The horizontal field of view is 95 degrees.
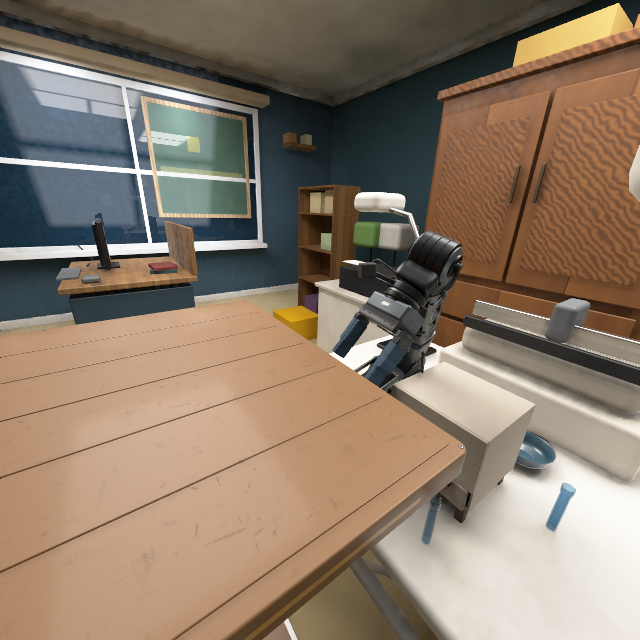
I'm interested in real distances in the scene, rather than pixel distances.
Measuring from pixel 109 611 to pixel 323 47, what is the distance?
432.0 cm

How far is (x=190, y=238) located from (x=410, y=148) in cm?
294.0

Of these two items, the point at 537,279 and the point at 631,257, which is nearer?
the point at 631,257

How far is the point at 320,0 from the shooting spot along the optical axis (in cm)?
244.2

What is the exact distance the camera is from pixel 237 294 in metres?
4.658

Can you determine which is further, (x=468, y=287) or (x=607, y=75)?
(x=468, y=287)

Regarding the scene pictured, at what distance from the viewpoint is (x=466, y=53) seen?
2964 millimetres

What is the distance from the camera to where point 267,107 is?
4.114 metres

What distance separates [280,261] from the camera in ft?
16.338

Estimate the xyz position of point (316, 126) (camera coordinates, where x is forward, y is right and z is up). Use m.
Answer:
(4.607, -0.055, 3.066)

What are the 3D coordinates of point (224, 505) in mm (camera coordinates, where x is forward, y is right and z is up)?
(223, -73, -142)

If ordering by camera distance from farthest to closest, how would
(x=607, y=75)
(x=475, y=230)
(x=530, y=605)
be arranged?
(x=475, y=230) → (x=607, y=75) → (x=530, y=605)

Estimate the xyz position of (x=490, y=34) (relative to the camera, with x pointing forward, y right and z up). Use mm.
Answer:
(2702, 1584, 2653)

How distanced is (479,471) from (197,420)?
50.9 cm

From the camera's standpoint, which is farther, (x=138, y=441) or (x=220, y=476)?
(x=138, y=441)

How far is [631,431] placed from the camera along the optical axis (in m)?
0.688

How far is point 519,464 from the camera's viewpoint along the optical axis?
0.757 metres

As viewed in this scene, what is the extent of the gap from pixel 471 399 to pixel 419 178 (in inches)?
145.98

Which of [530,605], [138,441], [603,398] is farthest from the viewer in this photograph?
[603,398]

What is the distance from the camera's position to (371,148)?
13.727 feet

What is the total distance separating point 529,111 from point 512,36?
196.6 cm

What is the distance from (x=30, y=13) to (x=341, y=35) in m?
2.867

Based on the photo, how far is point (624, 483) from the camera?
0.713 metres
